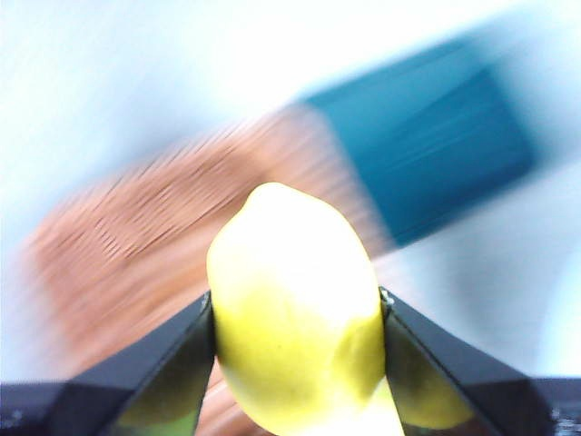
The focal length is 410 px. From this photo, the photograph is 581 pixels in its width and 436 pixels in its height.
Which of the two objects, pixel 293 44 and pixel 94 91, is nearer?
pixel 94 91

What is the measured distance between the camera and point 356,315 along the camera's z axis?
0.107 metres

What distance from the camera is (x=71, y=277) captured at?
272mm

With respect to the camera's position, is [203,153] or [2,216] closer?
[203,153]

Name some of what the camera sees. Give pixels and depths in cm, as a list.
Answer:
- lemon [295,318]: 10.2 cm
- basket [155,246]: 31.7 cm

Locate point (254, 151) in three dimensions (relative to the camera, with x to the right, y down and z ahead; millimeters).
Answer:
(-32, -50, 308)

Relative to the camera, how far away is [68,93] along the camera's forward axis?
0.343 metres

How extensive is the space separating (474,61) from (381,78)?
95mm

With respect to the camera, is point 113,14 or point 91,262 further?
point 113,14

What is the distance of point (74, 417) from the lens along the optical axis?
0.061 m

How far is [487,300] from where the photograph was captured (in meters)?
0.354

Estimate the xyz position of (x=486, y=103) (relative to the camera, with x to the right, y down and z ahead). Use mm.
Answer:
(178, -109, 390)

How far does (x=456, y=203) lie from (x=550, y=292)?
0.377ft

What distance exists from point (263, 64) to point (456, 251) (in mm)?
238

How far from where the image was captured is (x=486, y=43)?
0.403 metres

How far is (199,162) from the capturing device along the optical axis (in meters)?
0.287

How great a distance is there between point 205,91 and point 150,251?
14.7 centimetres

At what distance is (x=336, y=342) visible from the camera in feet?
0.338
